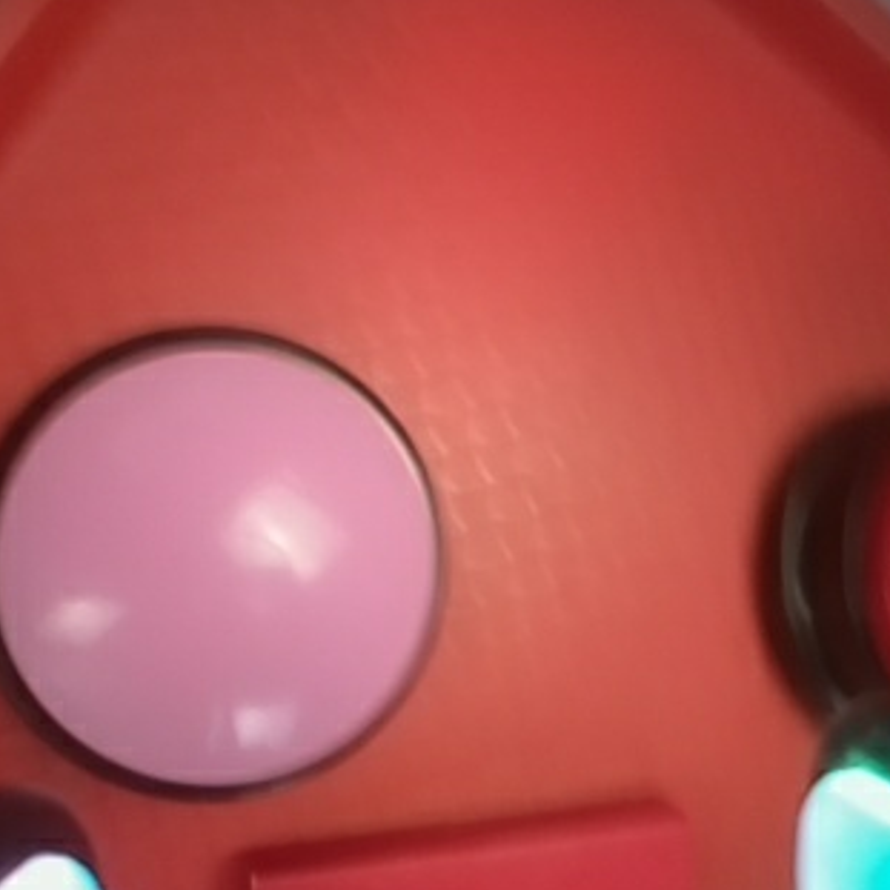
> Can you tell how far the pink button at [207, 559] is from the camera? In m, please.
About 0.149 m
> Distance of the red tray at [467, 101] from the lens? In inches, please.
About 7.9 in
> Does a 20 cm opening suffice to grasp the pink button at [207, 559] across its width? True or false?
True
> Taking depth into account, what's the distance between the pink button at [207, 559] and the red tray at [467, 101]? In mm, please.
About 117 mm
